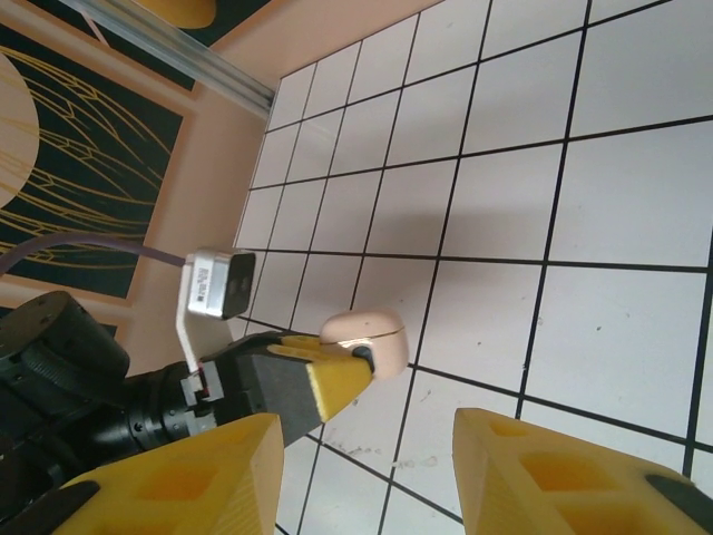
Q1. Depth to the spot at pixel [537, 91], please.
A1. 374 mm

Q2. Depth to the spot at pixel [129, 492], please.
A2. 62 mm

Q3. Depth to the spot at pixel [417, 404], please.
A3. 379 mm

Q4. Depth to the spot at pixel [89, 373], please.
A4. 257 mm

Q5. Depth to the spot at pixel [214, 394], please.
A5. 250 mm

